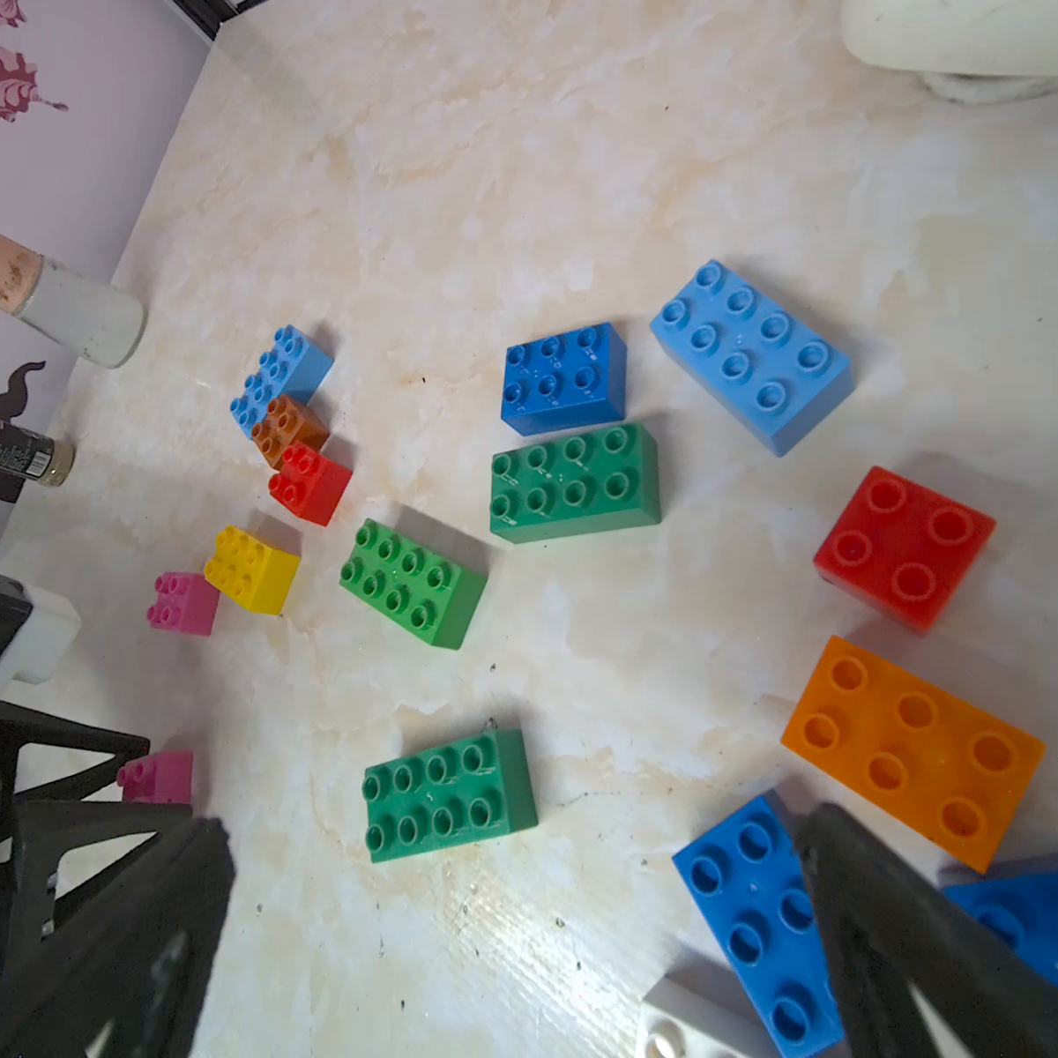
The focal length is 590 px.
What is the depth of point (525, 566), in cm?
25.5
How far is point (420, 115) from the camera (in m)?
0.407
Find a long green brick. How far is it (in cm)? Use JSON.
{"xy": [456, 795], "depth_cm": 21.6}
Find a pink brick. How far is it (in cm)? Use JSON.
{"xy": [156, 780], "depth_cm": 31.4}
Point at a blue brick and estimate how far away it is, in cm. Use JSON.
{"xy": [773, 372], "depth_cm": 20.1}
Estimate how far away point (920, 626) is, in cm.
15.8
